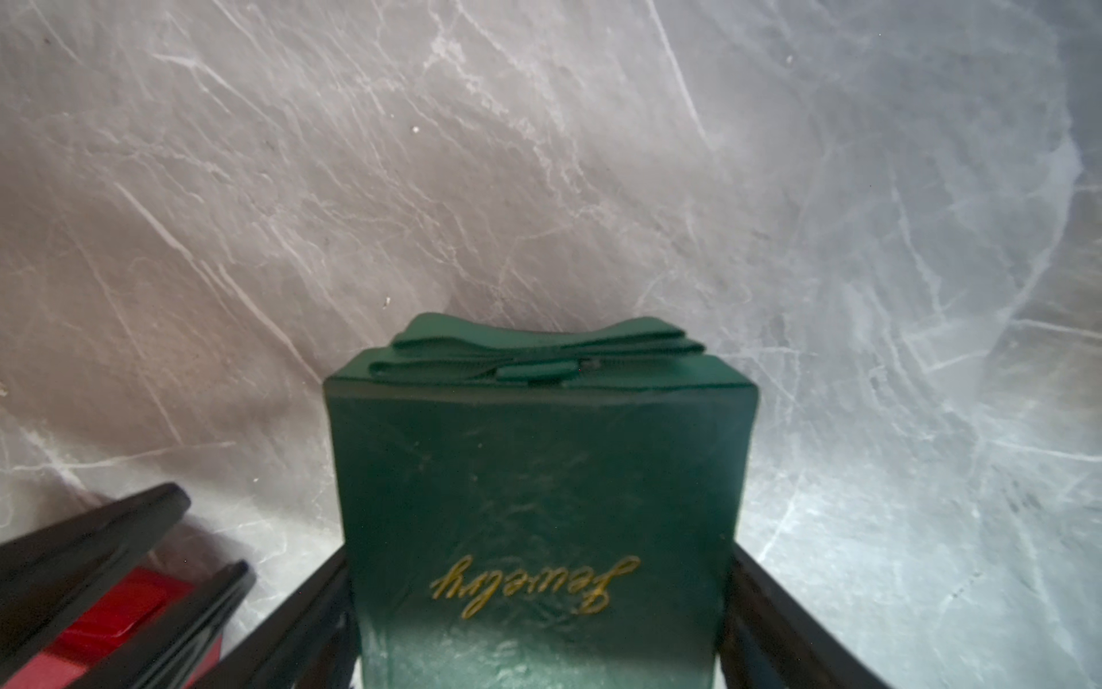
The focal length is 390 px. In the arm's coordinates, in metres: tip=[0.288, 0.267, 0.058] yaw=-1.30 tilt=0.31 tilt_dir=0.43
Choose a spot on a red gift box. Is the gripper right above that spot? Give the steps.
Red gift box: pixel (147, 592)
Where the gripper would land: (541, 556)
Error right in the image ≈ -0.143 m
Error up in the image ≈ -0.043 m
Image right, in the arm's axes = (cos(yaw), sin(yaw)) = (cos(-1.30), sin(-1.30)) = (0.267, -0.964)
Image up, in the arm's axes = (-sin(yaw), cos(yaw)) = (0.964, 0.267)
Move = error right * image right + error up * image up = -0.143 * (0.267, -0.964) + (-0.043) * (0.964, 0.267) = (-0.080, 0.126) m
Target = tip + move = (0.288, 0.267) + (-0.080, 0.126) = (0.208, 0.393) m
Length of the move = sqrt((-0.080)^2 + 0.126^2) = 0.149 m
Lined up (within 0.02 m)? 0.149 >= 0.02, so no
